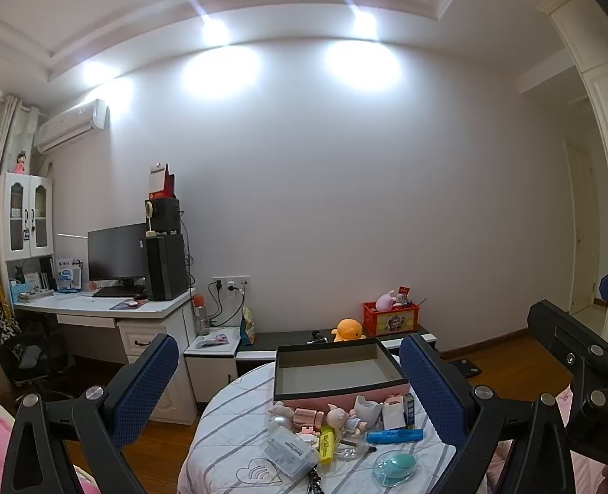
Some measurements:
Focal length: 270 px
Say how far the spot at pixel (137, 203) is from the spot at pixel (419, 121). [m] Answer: 2.13 m
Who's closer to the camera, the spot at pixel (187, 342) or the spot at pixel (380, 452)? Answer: The spot at pixel (380, 452)
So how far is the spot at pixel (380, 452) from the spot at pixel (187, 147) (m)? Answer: 1.89 m
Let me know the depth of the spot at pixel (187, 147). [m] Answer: 1.62 m
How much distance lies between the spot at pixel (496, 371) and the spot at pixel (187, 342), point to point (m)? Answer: 2.17 m
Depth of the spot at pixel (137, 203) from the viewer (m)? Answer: 1.61 m
